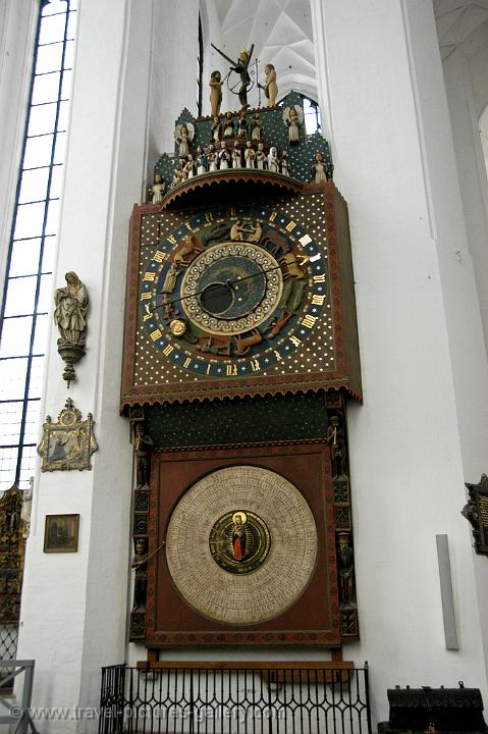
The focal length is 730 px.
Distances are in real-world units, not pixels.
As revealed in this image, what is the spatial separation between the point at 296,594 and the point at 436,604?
1417mm

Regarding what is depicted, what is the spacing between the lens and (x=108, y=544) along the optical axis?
26.3 ft

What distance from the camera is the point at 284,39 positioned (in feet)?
56.4

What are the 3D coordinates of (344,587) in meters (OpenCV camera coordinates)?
(1.04, 2.29, 7.55)

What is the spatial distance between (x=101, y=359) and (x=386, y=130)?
462cm

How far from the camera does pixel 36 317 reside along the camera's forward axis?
37.1ft

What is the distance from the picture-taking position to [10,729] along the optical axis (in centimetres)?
703

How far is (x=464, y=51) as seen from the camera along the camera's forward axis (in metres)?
14.2

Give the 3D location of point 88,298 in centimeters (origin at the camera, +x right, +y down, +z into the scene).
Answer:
(-188, -83, 877)

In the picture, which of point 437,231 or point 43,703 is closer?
point 43,703

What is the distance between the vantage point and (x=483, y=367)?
8.99 metres

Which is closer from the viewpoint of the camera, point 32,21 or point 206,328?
point 206,328

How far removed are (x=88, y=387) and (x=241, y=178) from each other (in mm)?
3040

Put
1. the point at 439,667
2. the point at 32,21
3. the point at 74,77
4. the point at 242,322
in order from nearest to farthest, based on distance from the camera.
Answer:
the point at 439,667 < the point at 242,322 < the point at 74,77 < the point at 32,21

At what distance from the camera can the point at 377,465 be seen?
7.98 m

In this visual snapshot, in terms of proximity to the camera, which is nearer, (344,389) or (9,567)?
(344,389)

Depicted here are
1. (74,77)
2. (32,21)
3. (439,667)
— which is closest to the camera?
(439,667)

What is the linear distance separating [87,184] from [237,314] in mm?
2764

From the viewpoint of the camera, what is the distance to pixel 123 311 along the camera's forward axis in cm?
901

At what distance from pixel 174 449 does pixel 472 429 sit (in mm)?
3374

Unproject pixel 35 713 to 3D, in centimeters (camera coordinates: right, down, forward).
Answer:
(-209, 346, 729)

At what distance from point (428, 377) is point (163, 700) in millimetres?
4489

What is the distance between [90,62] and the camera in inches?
399
